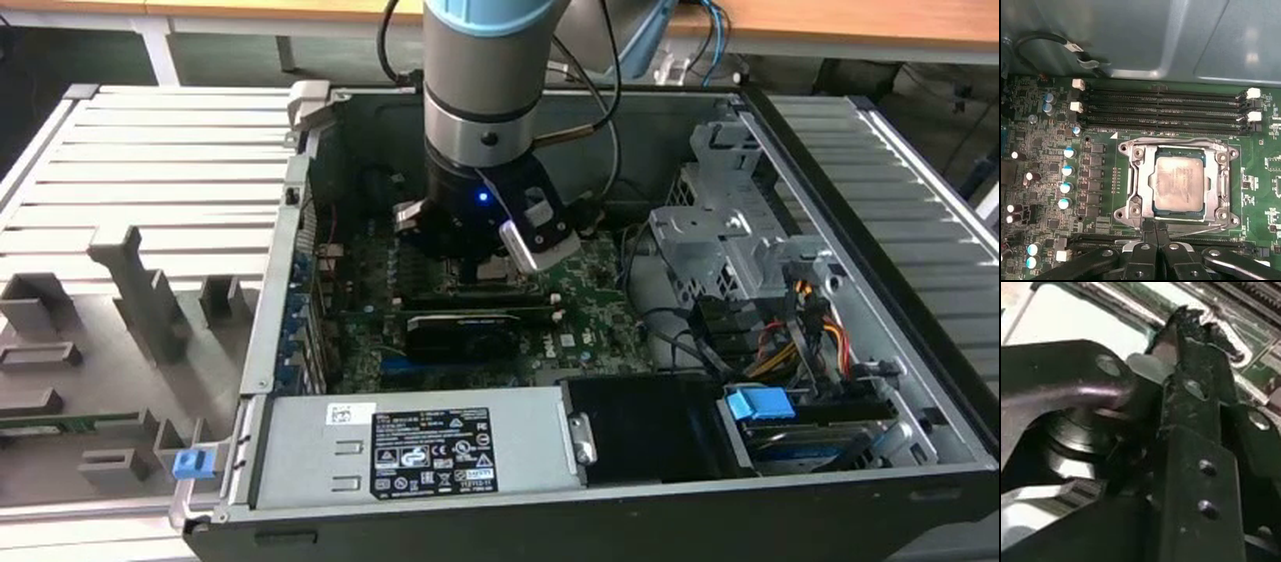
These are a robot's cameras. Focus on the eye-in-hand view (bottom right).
distance from camera to the spot at (1109,361) ... 0.112 m
the spot at (1180,453) depth value ... 0.092 m
the spot at (1142,554)–the spot at (1180,453) distance ... 0.019 m
measured depth of the spot at (1261,432) ... 0.118 m
the spot at (1142,554) camera range ... 0.079 m
larger camera distance the spot at (1137,317) or the spot at (1222,464) ... the spot at (1137,317)
